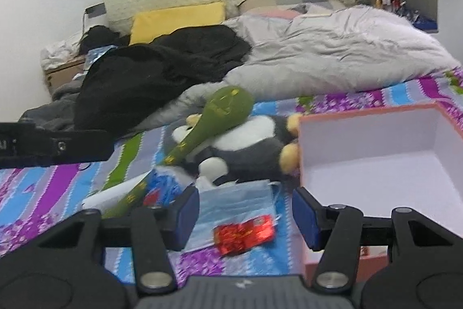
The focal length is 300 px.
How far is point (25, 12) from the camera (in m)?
1.508
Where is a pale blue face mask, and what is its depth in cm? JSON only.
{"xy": [236, 201], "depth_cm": 51.0}
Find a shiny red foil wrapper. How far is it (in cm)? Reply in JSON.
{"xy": [245, 234], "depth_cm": 47.5}
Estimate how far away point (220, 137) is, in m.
0.606
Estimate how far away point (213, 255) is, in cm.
46.0
